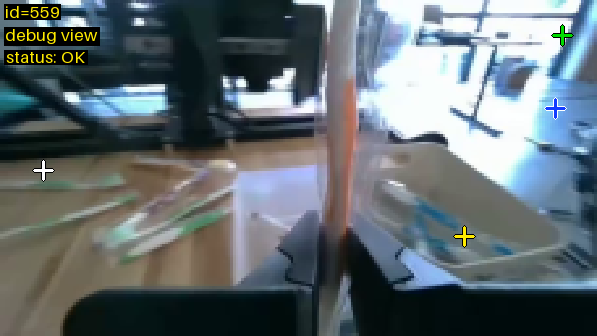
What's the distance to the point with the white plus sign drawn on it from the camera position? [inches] 18.3
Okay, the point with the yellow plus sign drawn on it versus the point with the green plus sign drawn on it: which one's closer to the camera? point with the yellow plus sign drawn on it
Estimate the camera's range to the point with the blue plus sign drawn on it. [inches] 129.7
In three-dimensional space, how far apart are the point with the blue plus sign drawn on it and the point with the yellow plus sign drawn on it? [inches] 158.5
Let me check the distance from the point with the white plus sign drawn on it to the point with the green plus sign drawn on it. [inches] 204.8
